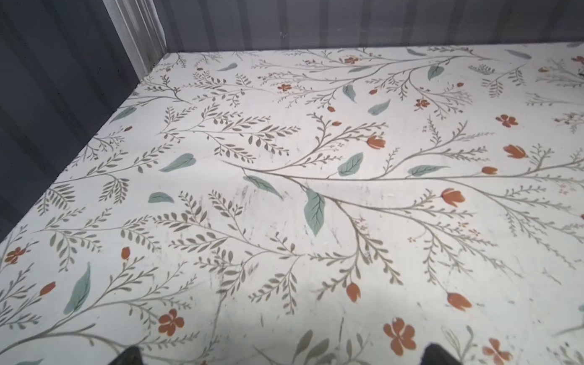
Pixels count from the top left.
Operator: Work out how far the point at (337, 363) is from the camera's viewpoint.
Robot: 0.140 m
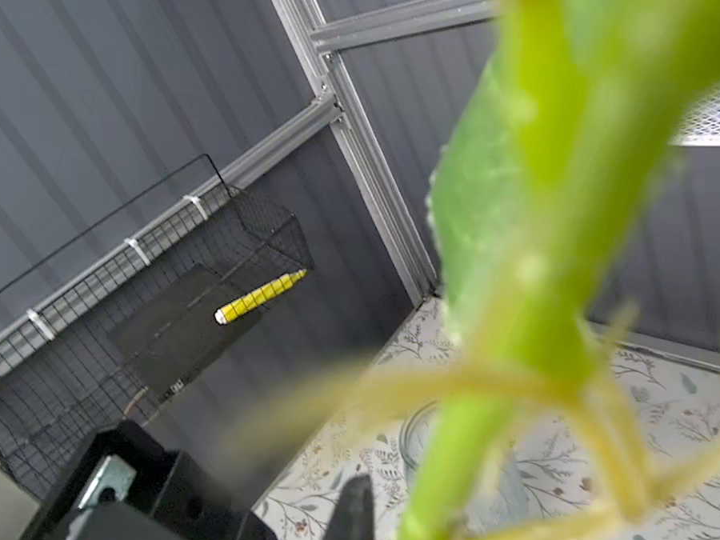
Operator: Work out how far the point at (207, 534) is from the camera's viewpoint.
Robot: 0.181 m
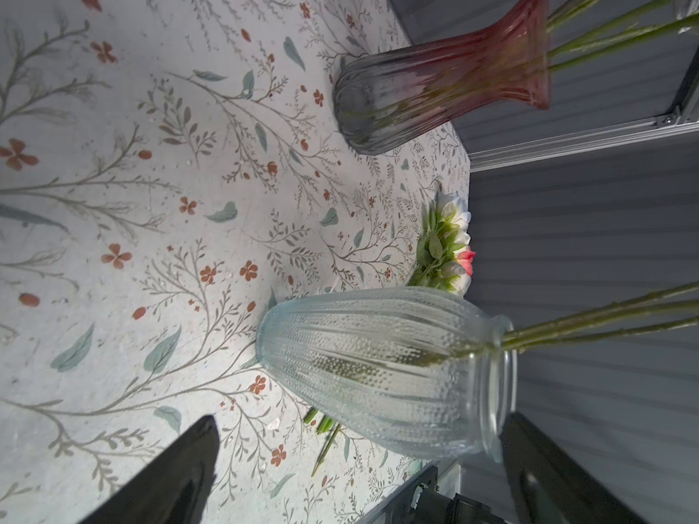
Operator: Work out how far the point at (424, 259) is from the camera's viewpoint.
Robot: 0.548 m
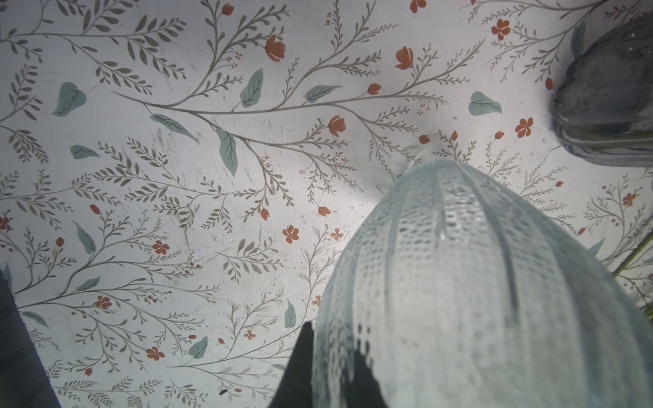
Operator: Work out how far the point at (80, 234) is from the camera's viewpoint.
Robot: 0.218 m
